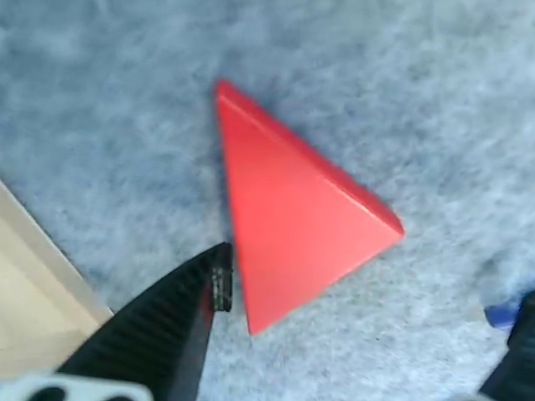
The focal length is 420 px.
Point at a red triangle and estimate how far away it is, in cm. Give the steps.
Pixel: (306, 224)
Edge pixels: (231, 208), (363, 188)
Span in the image = sqrt((363 - 231)^2 + (208 - 188)^2) = 134 px
Real span ≈ 3.8 cm
Depth = focal length * real span / span in the image = 420 * 3.8 / 134 = 11.9 cm
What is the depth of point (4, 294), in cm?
15.3
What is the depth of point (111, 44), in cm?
9.7
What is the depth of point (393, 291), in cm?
15.1
